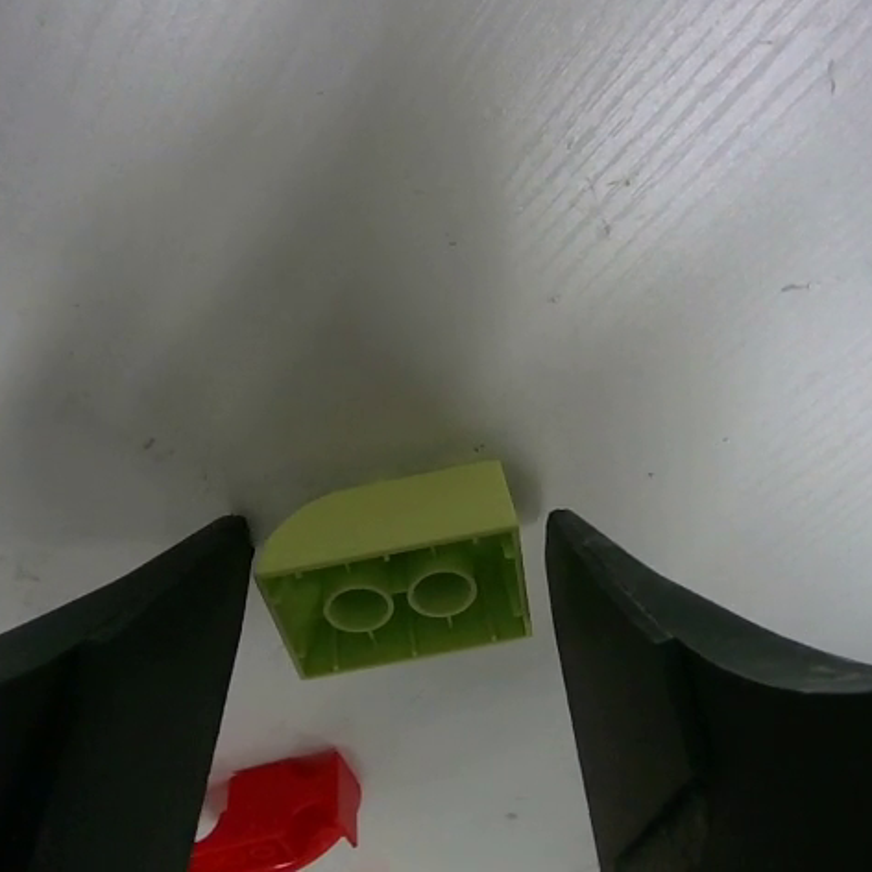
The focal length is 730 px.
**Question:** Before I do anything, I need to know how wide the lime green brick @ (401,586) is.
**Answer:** I'd put it at 4.6 centimetres.

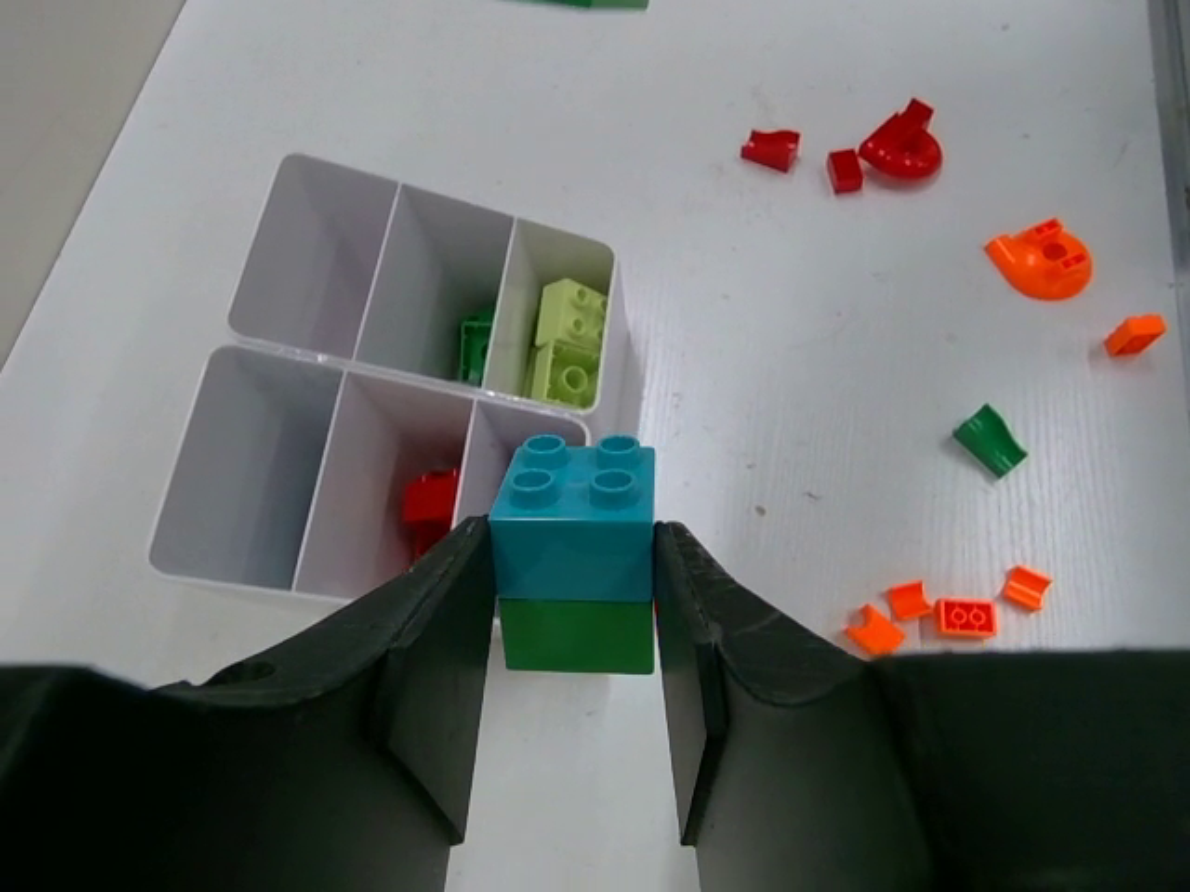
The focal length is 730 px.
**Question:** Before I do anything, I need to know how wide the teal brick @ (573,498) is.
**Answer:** I'd put it at 3.1 centimetres.

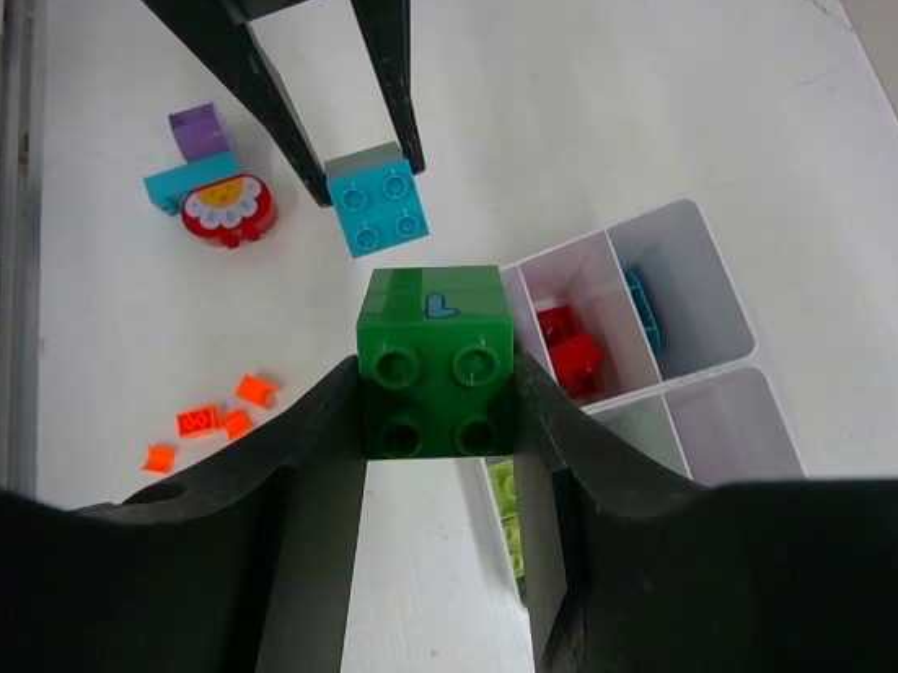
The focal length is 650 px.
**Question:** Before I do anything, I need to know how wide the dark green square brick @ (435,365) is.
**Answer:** I'd put it at 3.2 centimetres.

